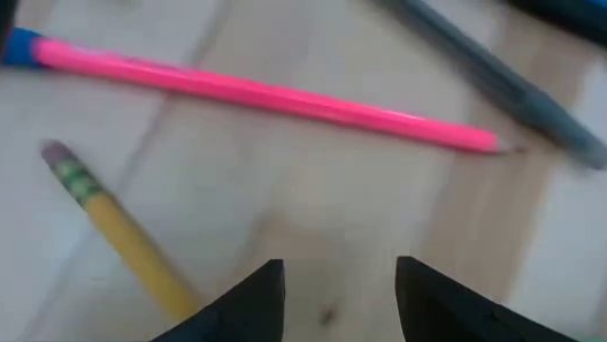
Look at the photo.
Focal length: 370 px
(1) How far is the yellow pencil seen at x=118, y=230 from the fingertips, broken down into sideways, up-down and forward-back?
Solution: Left: 2.6 in, up: 0.5 in, forward: 0.2 in
(2) Is the grey pen seen at x=492, y=70 on the left or right of the gripper as seen in the photo?
Solution: Right
(3) I need to center on the pink pencil seen at x=262, y=89. Shift left or right?
Solution: Left
(4) Distance the end effector must still advance to come level with the grey pen seen at x=492, y=70?
Solution: Around 1.9 in
(5) Which way in the onboard image, up or down, gets the tool pointing at the pink pencil seen at x=262, y=89?
Solution: Up
(6) which way in the cam pic up or down so the jaws face the grey pen seen at x=492, y=70
Solution: Up
(7) How far does the TCP still need to travel forward to reach the level of the pink pencil seen at x=262, y=89?
Solution: Around 1.1 in
